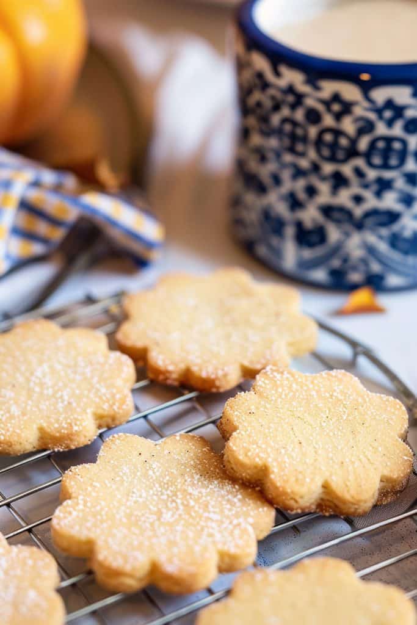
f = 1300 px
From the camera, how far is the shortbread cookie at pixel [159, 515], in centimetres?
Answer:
40.3 cm
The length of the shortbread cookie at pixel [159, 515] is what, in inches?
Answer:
2.6 in
